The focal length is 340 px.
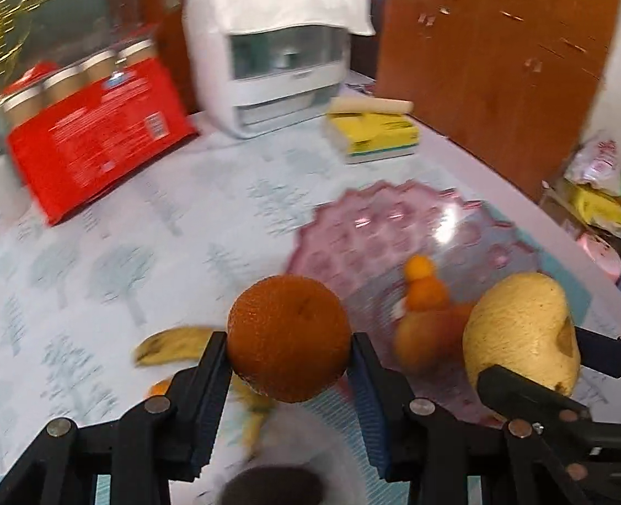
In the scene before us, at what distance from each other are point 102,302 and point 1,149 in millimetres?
344

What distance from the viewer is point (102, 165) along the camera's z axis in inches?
16.23

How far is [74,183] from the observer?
0.385 m

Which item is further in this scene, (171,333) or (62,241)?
(62,241)

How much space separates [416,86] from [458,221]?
1926 mm

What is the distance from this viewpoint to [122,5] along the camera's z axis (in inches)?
16.68

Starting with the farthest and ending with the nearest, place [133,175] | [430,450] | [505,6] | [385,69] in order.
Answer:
[385,69] → [505,6] → [133,175] → [430,450]

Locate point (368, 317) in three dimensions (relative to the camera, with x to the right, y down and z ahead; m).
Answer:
(0.059, 0.064, 0.333)

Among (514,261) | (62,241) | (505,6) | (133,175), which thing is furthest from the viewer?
(505,6)

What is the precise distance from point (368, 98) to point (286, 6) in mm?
192

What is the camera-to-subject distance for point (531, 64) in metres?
1.232

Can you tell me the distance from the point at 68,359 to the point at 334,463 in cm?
28.2

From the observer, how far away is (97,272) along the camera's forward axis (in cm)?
35.2

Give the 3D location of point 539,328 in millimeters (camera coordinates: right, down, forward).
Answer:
(95, 30, 114)

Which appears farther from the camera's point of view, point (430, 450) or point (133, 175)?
point (133, 175)

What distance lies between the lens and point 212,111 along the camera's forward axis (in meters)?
0.543

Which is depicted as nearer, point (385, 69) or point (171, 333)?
point (171, 333)

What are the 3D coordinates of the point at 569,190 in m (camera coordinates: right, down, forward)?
(1.275, -0.301, 1.280)

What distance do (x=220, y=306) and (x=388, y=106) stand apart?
397mm

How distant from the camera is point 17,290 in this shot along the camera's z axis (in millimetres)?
320

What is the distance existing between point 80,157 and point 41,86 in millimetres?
130

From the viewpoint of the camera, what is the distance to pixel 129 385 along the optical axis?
0.268 metres

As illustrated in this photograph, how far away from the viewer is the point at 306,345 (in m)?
0.100
